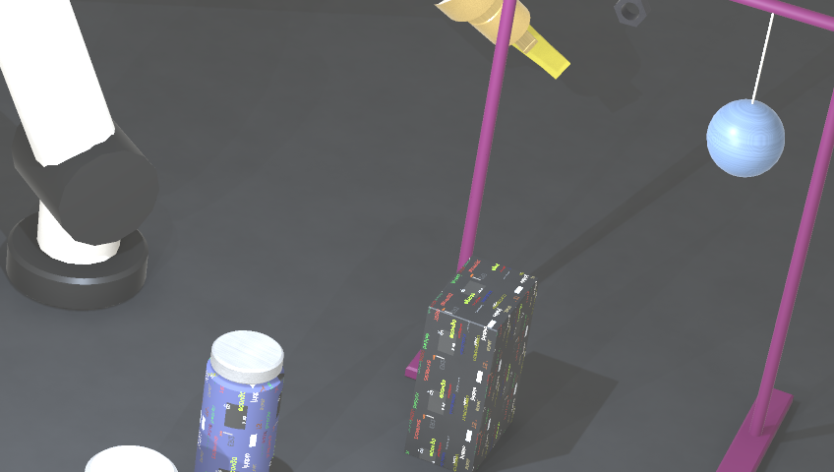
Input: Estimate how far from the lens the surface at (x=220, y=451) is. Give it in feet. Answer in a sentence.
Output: The surface at (x=220, y=451) lies at roughly 7.5 ft from the camera.
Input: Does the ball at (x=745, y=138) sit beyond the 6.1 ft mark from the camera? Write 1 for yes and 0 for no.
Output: 1
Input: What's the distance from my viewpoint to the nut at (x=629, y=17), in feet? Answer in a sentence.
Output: The distance from the camera to the nut at (x=629, y=17) comes out to 7.8 ft.
